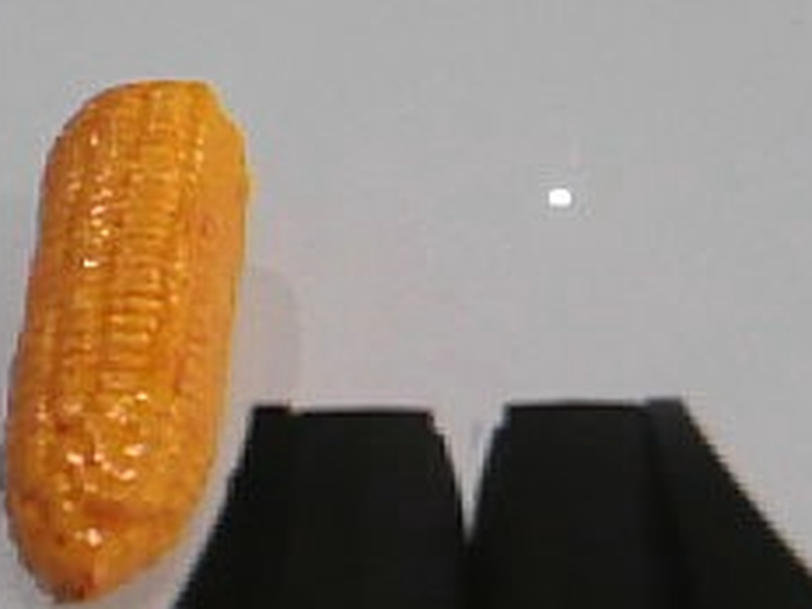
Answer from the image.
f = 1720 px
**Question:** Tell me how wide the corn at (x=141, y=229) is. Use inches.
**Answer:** Somewhere near 1.5 inches.

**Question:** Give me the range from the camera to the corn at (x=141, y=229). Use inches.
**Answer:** I'd say 13.6 inches.

